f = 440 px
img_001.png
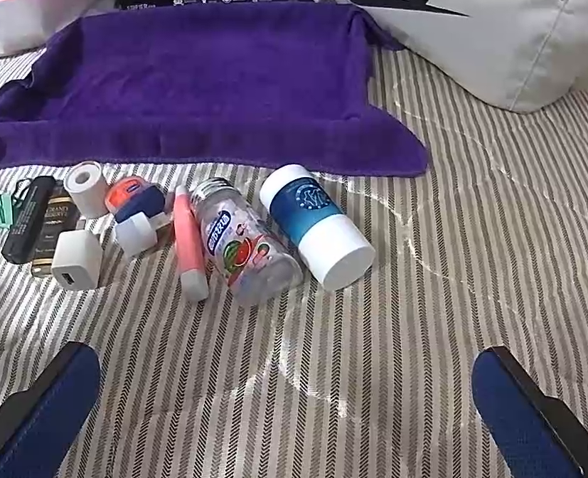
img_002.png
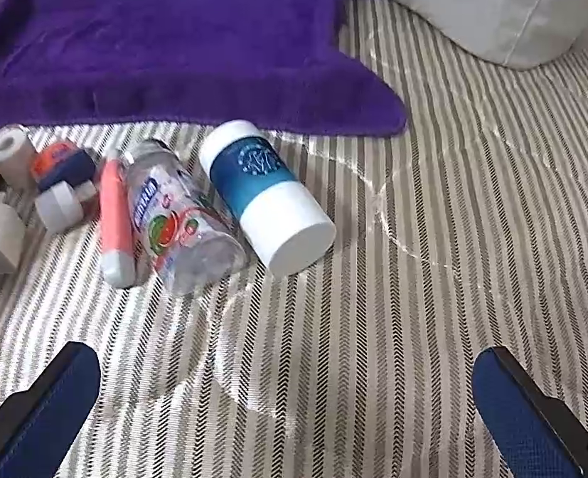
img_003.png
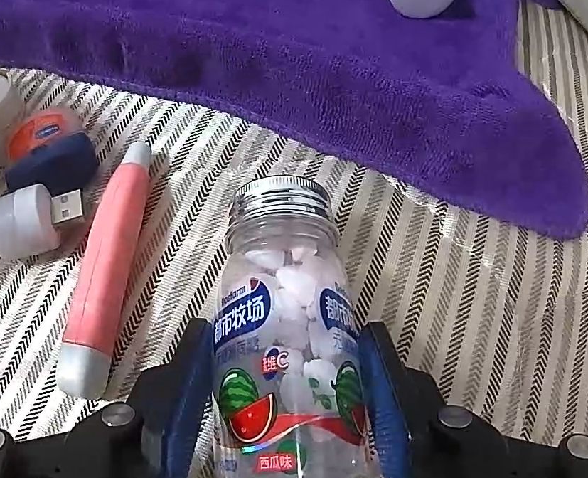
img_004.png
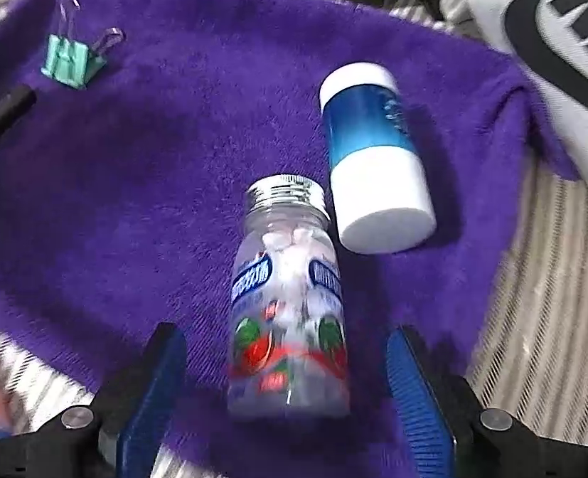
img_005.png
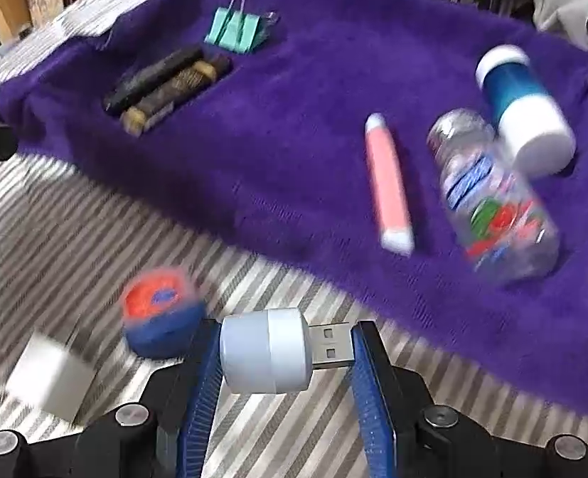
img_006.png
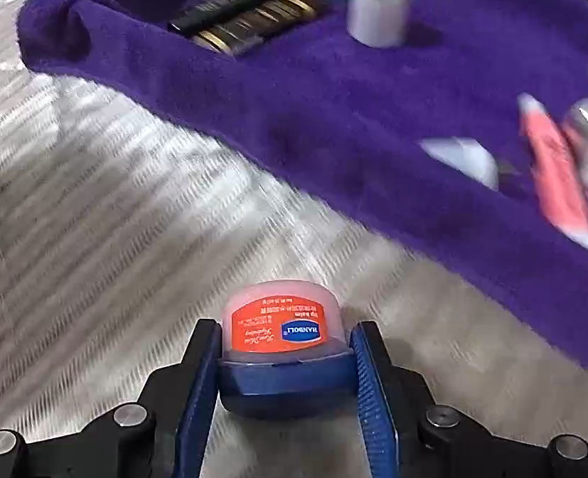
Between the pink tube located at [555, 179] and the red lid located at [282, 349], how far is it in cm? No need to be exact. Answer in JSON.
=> {"value_cm": 12}
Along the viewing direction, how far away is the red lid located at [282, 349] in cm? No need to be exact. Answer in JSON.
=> {"value_cm": 11}
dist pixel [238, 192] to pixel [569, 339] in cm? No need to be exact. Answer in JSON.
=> {"value_cm": 13}
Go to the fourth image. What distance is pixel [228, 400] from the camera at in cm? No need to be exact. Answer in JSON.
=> {"value_cm": 12}
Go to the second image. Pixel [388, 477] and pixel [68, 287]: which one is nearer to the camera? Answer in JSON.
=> {"value": "pixel [388, 477]"}
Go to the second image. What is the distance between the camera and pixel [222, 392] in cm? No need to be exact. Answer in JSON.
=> {"value_cm": 17}
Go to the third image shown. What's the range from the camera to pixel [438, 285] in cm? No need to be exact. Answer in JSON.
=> {"value_cm": 13}
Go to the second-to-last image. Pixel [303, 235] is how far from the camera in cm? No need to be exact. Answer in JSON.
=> {"value_cm": 17}
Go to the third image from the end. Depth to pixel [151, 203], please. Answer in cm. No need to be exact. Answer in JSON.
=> {"value_cm": 19}
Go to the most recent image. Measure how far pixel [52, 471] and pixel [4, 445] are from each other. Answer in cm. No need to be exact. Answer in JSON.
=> {"value_cm": 1}
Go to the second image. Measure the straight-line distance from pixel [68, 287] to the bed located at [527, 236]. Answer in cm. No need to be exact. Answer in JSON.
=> {"value_cm": 24}
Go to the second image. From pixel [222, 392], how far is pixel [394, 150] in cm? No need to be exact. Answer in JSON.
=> {"value_cm": 16}
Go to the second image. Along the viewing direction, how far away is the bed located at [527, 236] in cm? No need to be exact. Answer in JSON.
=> {"value_cm": 21}
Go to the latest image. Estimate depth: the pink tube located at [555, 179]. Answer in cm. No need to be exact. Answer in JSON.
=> {"value_cm": 15}
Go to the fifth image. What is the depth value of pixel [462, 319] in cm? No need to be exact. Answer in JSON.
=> {"value_cm": 15}
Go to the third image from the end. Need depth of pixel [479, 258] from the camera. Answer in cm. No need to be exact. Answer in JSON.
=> {"value_cm": 14}
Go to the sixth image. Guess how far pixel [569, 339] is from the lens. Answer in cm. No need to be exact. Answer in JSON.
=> {"value_cm": 12}
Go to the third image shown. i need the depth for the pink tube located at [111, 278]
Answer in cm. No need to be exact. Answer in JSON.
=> {"value_cm": 12}
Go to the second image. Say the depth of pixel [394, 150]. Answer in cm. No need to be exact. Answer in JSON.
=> {"value_cm": 24}
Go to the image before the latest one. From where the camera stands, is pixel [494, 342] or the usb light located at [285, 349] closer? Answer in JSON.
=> {"value": "usb light located at [285, 349]"}
